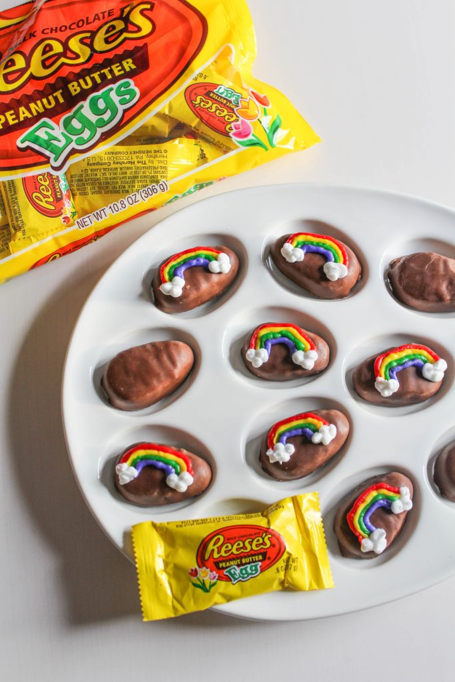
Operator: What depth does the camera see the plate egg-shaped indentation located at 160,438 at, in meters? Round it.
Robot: The depth is 0.55 meters.
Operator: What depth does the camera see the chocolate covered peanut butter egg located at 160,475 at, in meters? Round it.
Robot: The depth is 0.53 meters.
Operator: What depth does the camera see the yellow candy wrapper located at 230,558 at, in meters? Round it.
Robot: The depth is 0.52 meters.
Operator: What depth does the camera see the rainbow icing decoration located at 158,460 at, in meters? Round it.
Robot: The depth is 0.53 meters.
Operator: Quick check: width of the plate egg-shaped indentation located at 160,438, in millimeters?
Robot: My estimate is 47 millimeters.
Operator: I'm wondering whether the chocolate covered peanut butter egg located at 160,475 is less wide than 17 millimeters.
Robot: no
